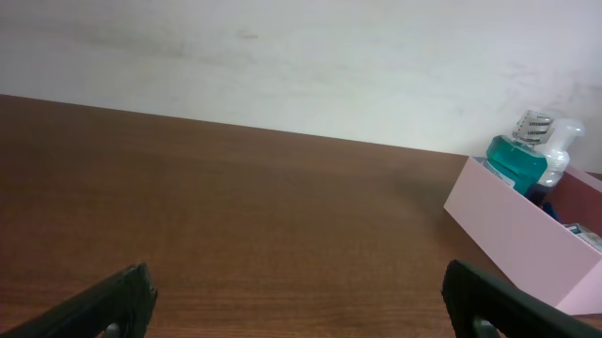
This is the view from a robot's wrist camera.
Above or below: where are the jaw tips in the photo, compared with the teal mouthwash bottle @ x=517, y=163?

The jaw tips appear below the teal mouthwash bottle @ x=517, y=163 in the photo.

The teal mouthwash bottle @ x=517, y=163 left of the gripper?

no

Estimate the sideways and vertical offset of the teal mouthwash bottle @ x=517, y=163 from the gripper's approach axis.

It's 268 millimetres right and 87 millimetres down in the gripper's frame.

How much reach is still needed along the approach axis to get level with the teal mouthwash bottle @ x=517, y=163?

Around 271 millimetres to go.

